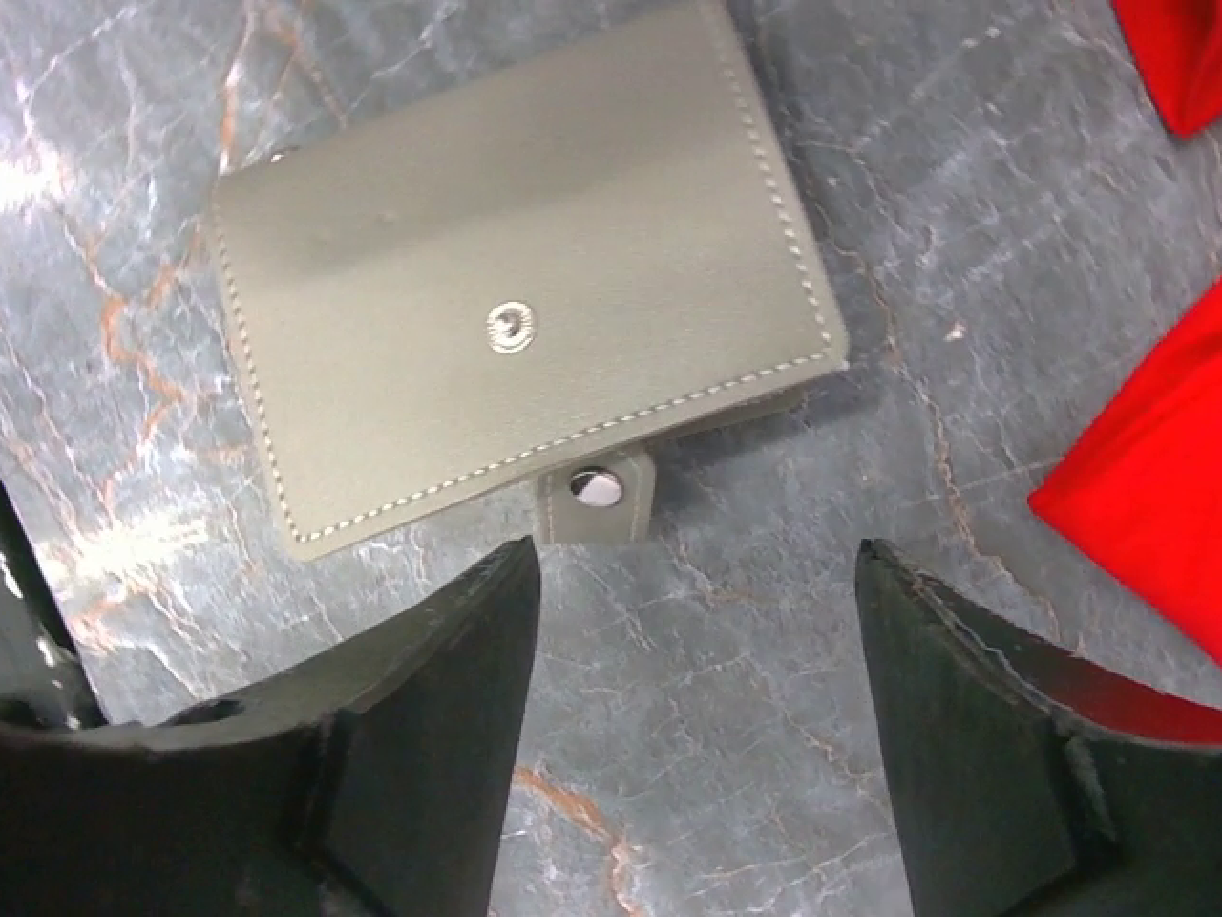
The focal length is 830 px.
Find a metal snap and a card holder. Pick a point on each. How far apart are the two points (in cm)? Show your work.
Metal snap: at (598, 486), depth ~ 15.0 cm
Card holder: at (526, 276), depth ~ 14.1 cm
Difference in the image plane ~ 3.8 cm
Depth difference = 15.0 - 14.1 = 0.9 cm
Total distance = sqrt(difference in the image plane**2 + depth difference**2) = sqrt(3.8**2 + 0.9**2) = 3.9 cm
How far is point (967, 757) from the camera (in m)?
0.087
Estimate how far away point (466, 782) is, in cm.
10.4
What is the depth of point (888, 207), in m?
0.165
